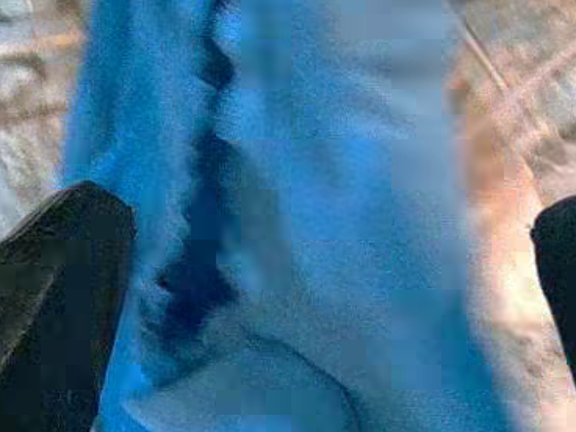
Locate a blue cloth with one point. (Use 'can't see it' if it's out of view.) x=260, y=152
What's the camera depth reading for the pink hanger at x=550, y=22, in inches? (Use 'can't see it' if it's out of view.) can't see it
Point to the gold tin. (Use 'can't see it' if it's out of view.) can't see it
